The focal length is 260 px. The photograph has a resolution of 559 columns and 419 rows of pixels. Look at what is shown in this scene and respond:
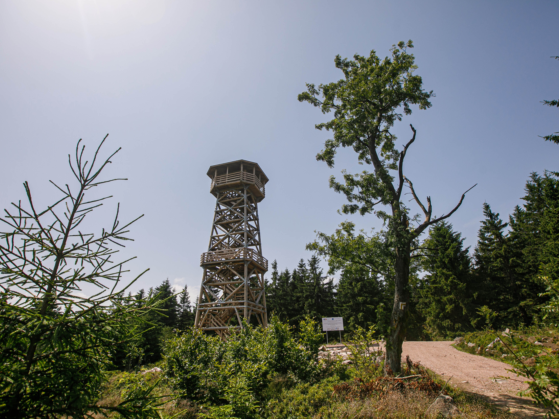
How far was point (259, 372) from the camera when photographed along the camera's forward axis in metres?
7.40

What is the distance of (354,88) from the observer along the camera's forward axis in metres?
9.48

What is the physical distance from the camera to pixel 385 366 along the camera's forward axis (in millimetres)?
7373

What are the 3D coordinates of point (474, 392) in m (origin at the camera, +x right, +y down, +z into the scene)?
(5.16, 4.85, 6.96)

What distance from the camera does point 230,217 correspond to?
2021cm

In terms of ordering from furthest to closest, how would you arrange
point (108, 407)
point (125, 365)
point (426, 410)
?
point (125, 365)
point (426, 410)
point (108, 407)

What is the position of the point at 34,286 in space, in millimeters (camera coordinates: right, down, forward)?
(-2094, 657, 2130)

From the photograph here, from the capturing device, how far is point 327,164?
10.8 meters

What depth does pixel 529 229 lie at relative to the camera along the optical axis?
2202cm

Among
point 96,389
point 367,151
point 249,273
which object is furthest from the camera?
point 249,273

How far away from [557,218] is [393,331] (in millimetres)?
16239

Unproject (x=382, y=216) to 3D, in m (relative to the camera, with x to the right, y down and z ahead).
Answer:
(3.52, 0.22, 8.90)

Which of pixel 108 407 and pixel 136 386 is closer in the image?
pixel 108 407

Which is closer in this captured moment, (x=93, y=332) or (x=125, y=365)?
(x=93, y=332)

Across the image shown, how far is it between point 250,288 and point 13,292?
16.4 meters

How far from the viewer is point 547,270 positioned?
14.8 meters

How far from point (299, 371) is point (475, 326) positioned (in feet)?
69.7

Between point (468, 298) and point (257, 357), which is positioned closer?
point (257, 357)

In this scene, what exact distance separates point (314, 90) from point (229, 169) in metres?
12.0

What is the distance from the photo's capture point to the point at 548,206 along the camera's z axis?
61.8 ft

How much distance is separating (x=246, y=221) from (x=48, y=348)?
16.6 metres

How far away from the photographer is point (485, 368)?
998 cm

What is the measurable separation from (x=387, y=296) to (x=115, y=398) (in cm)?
2756
